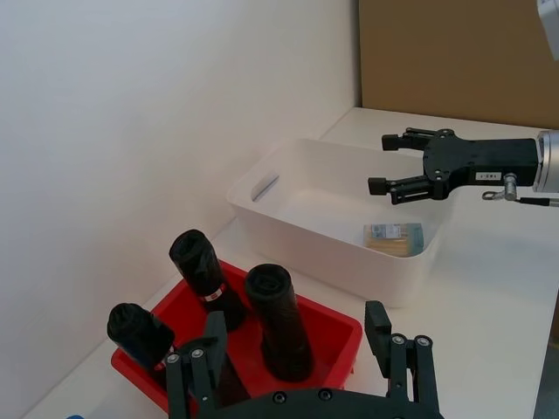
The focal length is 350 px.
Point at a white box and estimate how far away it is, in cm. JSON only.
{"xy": [303, 204], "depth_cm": 64.1}
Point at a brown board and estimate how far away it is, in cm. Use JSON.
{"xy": [468, 58], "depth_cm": 71.7}
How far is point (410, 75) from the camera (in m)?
0.806
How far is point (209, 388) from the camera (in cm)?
14.4
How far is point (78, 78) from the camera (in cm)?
38.2
